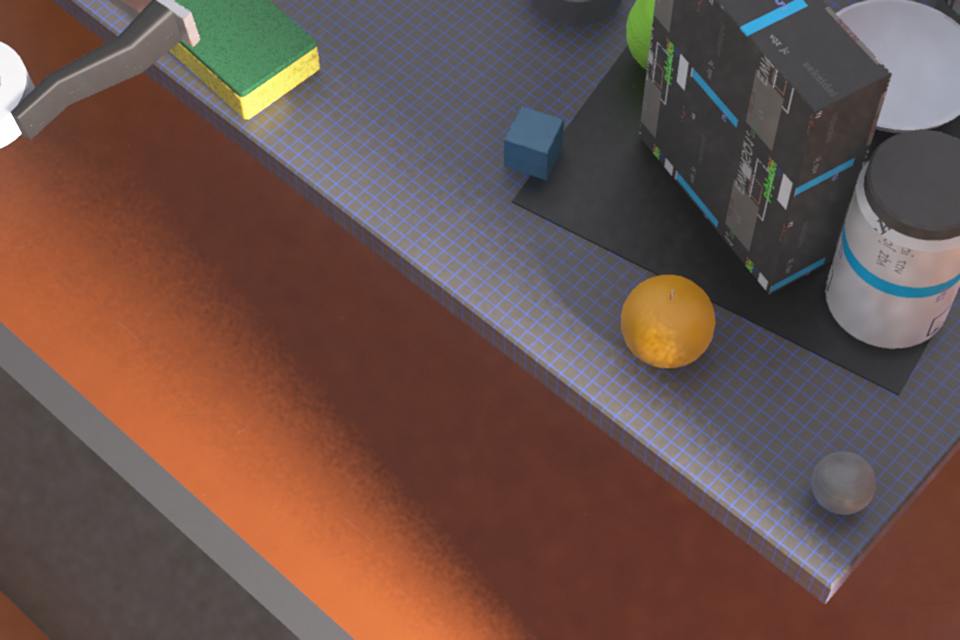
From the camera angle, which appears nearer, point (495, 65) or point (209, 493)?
point (495, 65)

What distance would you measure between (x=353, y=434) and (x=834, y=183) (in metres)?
0.97

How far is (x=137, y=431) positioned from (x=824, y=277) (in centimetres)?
102.4

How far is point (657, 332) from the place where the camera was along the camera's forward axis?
3.772 ft

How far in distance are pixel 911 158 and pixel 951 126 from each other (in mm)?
215

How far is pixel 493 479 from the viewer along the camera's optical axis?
197.8 cm

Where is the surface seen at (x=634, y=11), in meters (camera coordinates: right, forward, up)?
(0.115, 1.292, 0.229)

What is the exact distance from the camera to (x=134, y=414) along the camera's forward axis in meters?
2.02

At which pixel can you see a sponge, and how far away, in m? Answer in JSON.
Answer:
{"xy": [247, 52], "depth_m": 1.300}

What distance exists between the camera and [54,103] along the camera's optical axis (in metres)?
0.87

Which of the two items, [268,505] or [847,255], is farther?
[268,505]

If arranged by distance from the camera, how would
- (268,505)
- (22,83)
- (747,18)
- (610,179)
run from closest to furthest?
(22,83) < (747,18) < (610,179) < (268,505)

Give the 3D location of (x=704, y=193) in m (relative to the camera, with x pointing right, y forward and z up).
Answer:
(0.160, 1.239, 0.090)

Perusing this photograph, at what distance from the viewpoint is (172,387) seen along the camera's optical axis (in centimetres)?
204.3

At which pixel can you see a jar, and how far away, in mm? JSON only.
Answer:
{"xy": [900, 242], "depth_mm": 1092}

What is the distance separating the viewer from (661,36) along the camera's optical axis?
118.4 centimetres

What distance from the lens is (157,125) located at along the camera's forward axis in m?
2.25

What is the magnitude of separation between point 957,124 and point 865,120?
0.24 m

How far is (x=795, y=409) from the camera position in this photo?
1.18 meters
